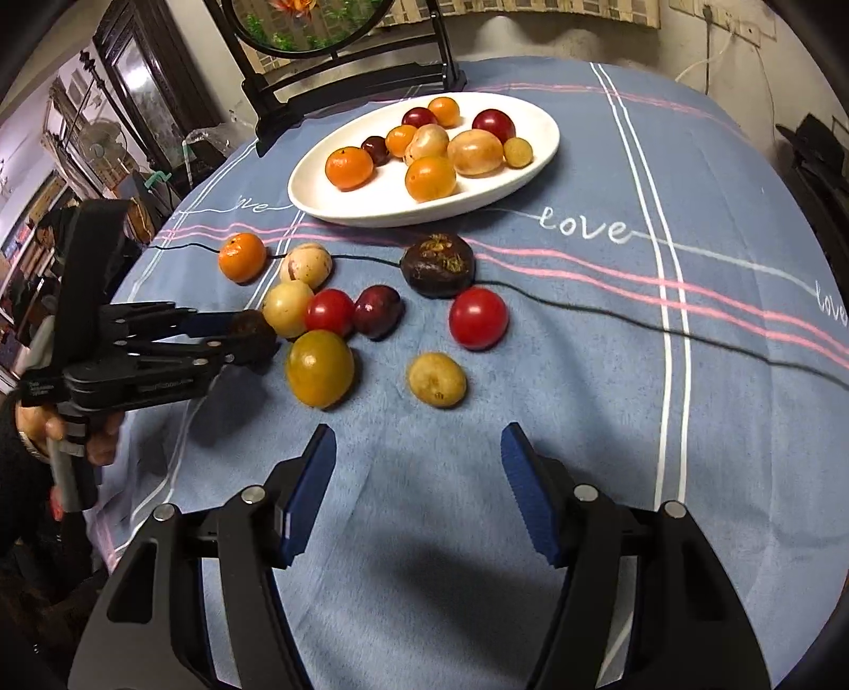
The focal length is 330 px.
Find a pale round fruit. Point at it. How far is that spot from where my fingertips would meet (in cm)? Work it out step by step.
Where the fingertips would meet: pixel (423, 436), depth ~ 12.9 cm
Pale round fruit: pixel (434, 377), depth ~ 15.0 cm
Forward = object depth - fingertip depth = 15.0 - 12.9 = 2.1 cm
Right of the fingertips ~ 0.5 cm
Down from the fingertips ~ -2.2 cm
Straight-line distance = sqrt(forward**2 + right**2 + down**2) = sqrt(2.1**2 + 0.5**2 + (-2.2)**2) = 3.1 cm
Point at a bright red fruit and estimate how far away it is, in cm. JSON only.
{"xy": [493, 120], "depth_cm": 22.9}
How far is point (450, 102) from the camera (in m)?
0.281
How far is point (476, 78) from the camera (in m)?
0.381
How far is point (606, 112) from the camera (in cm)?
25.0
